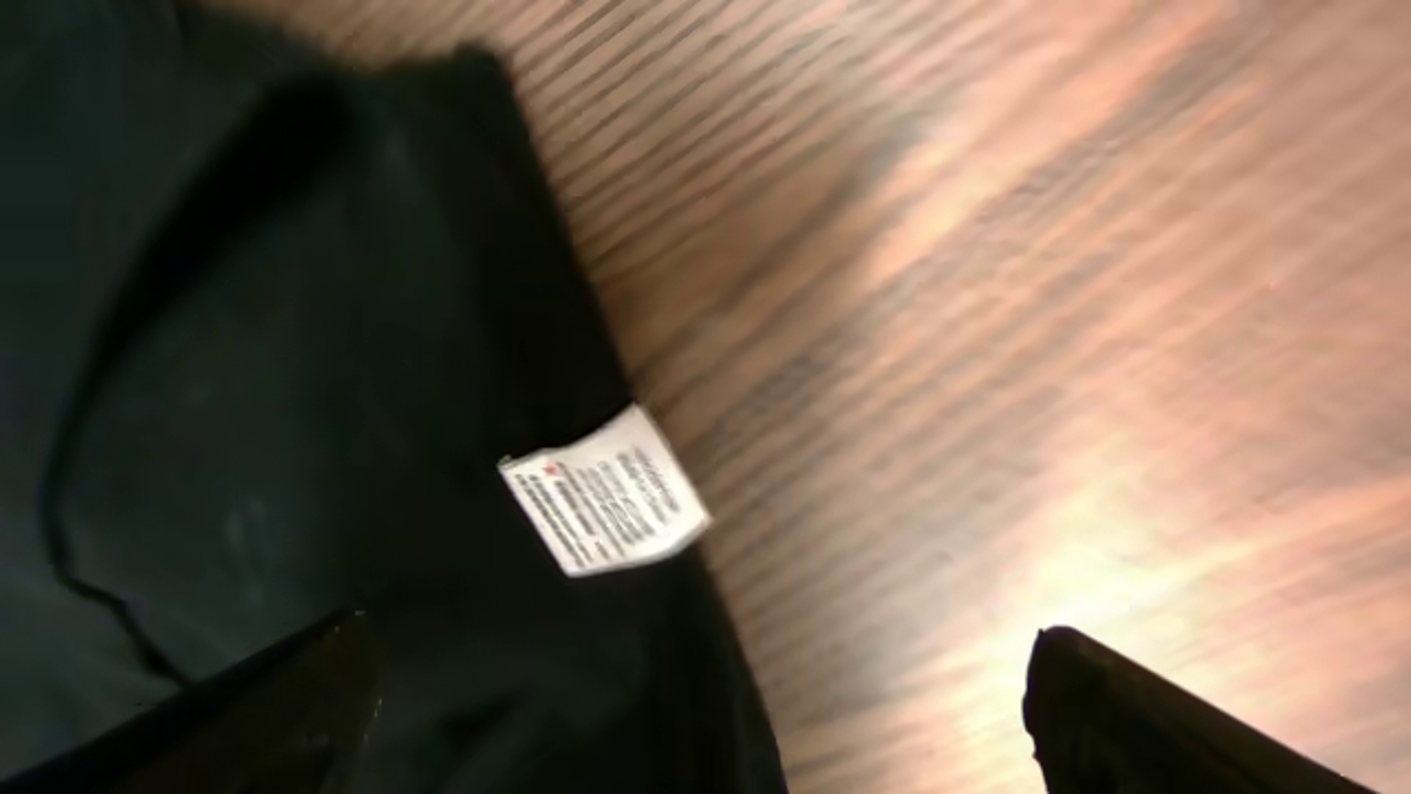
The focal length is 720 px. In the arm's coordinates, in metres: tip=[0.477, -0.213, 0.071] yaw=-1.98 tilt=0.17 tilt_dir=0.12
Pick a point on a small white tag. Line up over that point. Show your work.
Small white tag: at (605, 492)
Going straight down, the gripper lands at: (732, 451)
Error right in the picture ≈ -0.019 m
Error up in the picture ≈ 0.009 m, after correcting for the viewing angle (in raw pixels, the point is below the landing spot)
Picture right, in the arm's axes = (cos(yaw), sin(yaw)) = (cos(-1.98), sin(-1.98)) = (-0.398, -0.917)
Picture up, in the arm's axes = (-sin(yaw), cos(yaw)) = (0.917, -0.398)
Move = error right × picture right + error up × picture up = -0.019 × (-0.398, -0.917) + 0.009 × (0.917, -0.398) = (0.016, 0.014) m
Target = tip + move = (0.477, -0.213) + (0.016, 0.014) = (0.493, -0.199) m
Length of the move = √(0.016² + 0.014²) = 0.021 m
Lined up to begin with (within 0.02 m)? 0.021 ≥ 0.02, so no
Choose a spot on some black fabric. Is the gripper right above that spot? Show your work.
Black fabric: at (300, 323)
Going straight down, the gripper lands at: (732, 451)
Error right in the picture ≈ -0.096 m
Error up in the picture ≈ 0.028 m
Picture right, in the arm's axes = (cos(yaw), sin(yaw)) = (cos(-1.98), sin(-1.98)) = (-0.398, -0.917)
Picture up, in the arm's axes = (-sin(yaw), cos(yaw)) = (0.917, -0.398)
Move = error right × picture right + error up × picture up = -0.096 × (-0.398, -0.917) + 0.028 × (0.917, -0.398) = (0.064, 0.077) m
Target = tip + move = (0.477, -0.213) + (0.064, 0.077) = (0.541, -0.136) m
Length of the move = √(0.064² + 0.077²) = 0.100 m
Lined up (within 0.02 m)? 0.100 ≥ 0.02, so no
